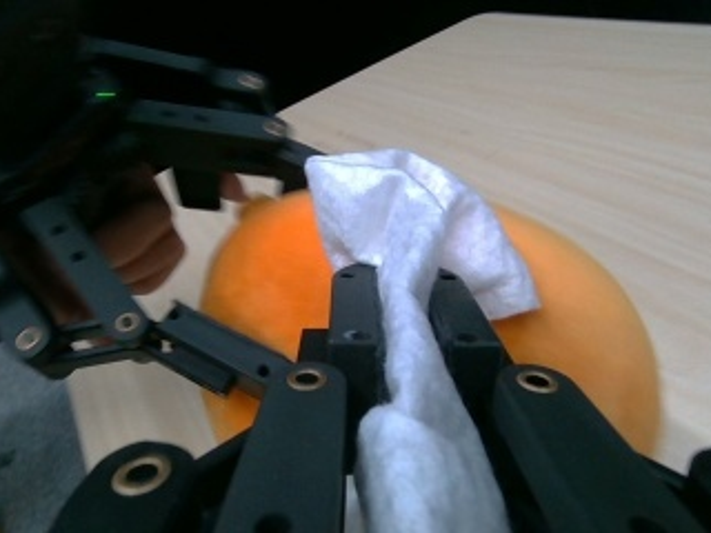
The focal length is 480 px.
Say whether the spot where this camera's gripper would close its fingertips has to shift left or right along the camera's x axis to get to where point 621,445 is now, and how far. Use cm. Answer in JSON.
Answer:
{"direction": "right", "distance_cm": 2.5}

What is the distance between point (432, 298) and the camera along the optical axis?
0.094m

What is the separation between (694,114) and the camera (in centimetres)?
34.4

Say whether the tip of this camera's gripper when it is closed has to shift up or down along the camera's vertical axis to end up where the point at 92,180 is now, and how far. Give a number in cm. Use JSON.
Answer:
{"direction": "up", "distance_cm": 3.3}

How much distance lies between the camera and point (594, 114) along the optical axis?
0.376 metres

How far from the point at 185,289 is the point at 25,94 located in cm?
20.8

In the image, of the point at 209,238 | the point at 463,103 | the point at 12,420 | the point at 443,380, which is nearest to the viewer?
the point at 443,380

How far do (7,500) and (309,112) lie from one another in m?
1.116

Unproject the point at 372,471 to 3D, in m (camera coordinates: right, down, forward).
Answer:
(0.002, 0.027, 0.063)

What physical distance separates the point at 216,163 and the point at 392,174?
0.225 feet

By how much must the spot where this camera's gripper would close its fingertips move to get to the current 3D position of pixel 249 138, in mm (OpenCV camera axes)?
(-39, -46, 36)

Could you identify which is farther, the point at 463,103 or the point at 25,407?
the point at 25,407

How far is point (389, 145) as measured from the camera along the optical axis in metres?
0.418

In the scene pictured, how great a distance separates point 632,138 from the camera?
1.112ft

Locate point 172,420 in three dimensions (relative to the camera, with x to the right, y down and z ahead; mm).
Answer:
(-94, 80, 246)

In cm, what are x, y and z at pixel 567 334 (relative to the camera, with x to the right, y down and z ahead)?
(5.3, 1.7, 12.2)

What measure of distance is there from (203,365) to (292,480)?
2.11 inches

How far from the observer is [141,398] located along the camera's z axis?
262mm

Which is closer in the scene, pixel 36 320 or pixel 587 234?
pixel 36 320

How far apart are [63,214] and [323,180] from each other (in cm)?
7.3

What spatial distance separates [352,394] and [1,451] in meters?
1.438

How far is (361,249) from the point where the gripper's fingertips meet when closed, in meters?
0.012

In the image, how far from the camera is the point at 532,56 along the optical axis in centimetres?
49.1

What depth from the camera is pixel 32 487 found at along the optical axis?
3.437 feet

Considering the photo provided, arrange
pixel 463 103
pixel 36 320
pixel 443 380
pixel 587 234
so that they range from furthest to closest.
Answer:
pixel 463 103
pixel 587 234
pixel 36 320
pixel 443 380

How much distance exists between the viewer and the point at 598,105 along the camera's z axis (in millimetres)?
385

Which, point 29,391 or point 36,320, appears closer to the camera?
point 36,320
